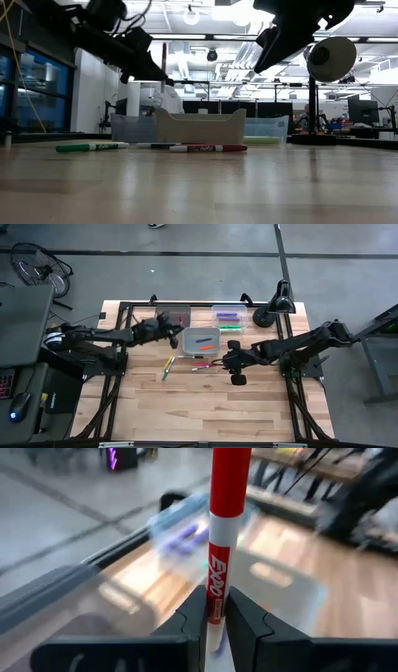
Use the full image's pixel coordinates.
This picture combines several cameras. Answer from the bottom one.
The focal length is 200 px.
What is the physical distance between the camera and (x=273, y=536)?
0.514 metres

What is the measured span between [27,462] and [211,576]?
4.567 meters

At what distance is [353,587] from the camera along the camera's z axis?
1.290ft

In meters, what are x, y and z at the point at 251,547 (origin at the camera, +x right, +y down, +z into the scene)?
(0.116, -0.033, 0.464)

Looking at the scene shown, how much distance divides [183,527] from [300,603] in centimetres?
30.1

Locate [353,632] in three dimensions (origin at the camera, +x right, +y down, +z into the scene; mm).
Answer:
(235, 110, 307)

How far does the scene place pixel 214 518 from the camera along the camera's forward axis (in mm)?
67

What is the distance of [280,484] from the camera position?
7.856ft

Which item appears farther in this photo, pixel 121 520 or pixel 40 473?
pixel 40 473

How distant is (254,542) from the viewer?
0.480 metres

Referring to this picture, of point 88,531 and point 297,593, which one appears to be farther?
point 88,531

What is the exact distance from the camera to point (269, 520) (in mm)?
587

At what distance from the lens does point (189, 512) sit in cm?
50.5

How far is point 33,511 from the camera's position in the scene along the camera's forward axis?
2153 millimetres

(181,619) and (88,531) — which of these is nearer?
(181,619)

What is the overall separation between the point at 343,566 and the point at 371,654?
0.500m

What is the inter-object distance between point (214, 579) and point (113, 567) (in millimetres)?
315
